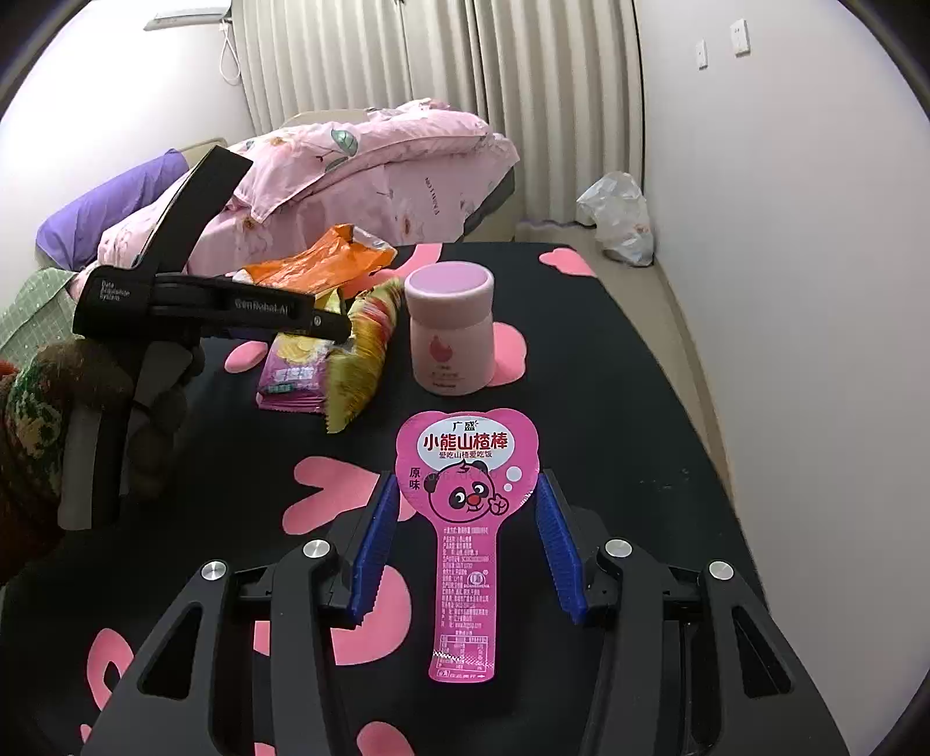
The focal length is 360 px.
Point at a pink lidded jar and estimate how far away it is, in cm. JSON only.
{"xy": [451, 332], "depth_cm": 19.0}
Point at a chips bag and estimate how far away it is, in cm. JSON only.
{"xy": [291, 378], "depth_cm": 21.4}
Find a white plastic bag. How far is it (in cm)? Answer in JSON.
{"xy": [616, 216], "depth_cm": 138.5}
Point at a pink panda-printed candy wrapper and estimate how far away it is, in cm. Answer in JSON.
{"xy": [465, 500], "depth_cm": 11.4}
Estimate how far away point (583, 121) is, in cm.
150.5
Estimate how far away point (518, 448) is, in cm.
12.2
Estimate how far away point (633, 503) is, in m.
0.152
